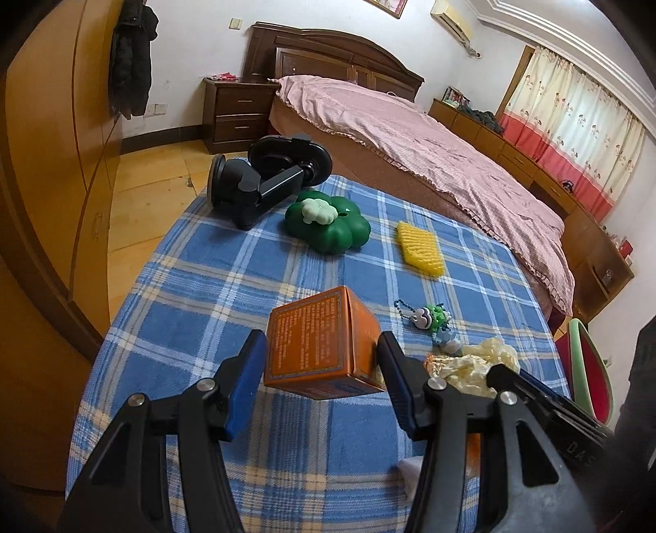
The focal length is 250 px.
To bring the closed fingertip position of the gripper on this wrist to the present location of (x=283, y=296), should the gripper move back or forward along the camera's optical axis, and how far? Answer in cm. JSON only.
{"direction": "forward", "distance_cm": 8.3}

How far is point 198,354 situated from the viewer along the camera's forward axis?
158 millimetres

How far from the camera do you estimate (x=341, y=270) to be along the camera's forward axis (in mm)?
252

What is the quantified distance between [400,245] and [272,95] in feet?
5.215

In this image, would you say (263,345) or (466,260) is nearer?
(263,345)

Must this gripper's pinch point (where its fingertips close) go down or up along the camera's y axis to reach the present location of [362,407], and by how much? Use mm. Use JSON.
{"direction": "down", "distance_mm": 65}

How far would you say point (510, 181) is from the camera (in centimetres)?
140.6

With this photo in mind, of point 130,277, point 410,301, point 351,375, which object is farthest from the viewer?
point 130,277

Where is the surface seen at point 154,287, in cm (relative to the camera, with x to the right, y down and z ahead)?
(-14.5, 1.4, 17.9)

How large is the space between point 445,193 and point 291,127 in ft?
3.267

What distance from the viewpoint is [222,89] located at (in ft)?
3.732

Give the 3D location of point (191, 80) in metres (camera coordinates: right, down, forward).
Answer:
(-0.923, -1.324, 1.181)

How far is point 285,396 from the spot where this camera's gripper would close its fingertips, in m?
0.064

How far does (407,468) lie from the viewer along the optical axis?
0.122 metres

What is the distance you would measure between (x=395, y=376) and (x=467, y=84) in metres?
4.139

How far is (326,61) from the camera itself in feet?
5.036

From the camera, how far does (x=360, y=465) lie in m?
0.133

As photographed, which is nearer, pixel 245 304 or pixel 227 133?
pixel 245 304

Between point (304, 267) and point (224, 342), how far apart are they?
0.105m

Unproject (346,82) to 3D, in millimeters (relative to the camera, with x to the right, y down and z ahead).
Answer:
(176, -1570, 1657)

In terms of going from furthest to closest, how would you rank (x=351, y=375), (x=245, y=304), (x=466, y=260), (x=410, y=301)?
(x=466, y=260)
(x=410, y=301)
(x=245, y=304)
(x=351, y=375)

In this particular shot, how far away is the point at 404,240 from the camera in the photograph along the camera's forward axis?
29.9 cm

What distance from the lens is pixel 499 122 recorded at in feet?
7.371

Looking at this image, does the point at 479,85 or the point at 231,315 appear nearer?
the point at 231,315

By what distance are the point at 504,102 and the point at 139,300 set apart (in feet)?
12.822

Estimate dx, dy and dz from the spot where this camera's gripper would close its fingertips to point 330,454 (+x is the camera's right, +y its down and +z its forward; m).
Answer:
(0.004, 0.087, 0.005)

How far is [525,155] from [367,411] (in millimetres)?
3285
